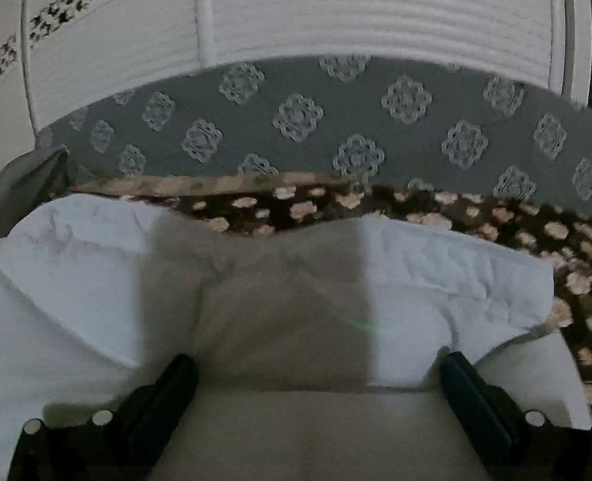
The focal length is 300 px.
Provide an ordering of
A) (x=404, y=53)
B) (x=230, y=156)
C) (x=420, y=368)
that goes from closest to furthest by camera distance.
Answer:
(x=420, y=368), (x=230, y=156), (x=404, y=53)

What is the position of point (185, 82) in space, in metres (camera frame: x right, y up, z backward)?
(-0.216, 0.309, -0.488)

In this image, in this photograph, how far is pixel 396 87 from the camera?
419 mm

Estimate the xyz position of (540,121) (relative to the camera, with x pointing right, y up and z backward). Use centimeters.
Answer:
(41.5, 22.6, -35.3)

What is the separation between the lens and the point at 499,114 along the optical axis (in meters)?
0.378

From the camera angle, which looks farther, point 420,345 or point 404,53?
point 404,53

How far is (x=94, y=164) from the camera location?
57.6cm

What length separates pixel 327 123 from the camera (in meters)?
0.461

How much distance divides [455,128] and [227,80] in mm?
401

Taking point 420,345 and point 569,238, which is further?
point 569,238

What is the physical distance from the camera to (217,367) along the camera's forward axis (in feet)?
0.388

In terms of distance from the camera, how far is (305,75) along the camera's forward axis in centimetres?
44.6

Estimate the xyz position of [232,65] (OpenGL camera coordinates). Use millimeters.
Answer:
(-119, 321, -464)

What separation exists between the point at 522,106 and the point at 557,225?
0.213m

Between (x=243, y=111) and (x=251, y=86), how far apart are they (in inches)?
1.85

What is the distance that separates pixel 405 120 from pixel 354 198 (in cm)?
16.5

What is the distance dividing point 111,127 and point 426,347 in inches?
28.09

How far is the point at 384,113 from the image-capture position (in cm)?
43.6

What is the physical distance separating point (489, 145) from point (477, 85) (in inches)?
4.22

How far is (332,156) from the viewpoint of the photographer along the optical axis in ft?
1.559

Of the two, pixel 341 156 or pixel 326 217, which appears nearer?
pixel 326 217

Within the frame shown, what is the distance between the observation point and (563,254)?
281mm

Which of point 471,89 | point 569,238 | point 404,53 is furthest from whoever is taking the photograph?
point 404,53
